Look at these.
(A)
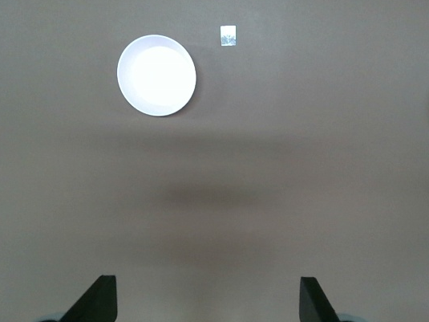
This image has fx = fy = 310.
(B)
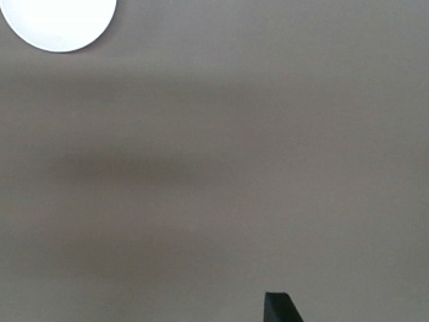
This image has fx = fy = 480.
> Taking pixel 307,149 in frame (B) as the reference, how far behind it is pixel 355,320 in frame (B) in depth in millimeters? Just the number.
97
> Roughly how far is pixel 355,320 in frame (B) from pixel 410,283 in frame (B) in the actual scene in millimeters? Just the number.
88
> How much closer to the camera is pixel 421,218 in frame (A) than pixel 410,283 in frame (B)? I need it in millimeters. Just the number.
100
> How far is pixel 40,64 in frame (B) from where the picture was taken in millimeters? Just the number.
511
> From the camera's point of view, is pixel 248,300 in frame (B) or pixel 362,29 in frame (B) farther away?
pixel 248,300 in frame (B)
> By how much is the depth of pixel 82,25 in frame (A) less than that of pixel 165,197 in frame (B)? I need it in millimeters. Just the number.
89
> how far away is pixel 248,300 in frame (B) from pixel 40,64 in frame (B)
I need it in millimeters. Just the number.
406
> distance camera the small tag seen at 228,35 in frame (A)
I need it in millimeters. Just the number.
501
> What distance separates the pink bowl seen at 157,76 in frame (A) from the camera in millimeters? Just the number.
520
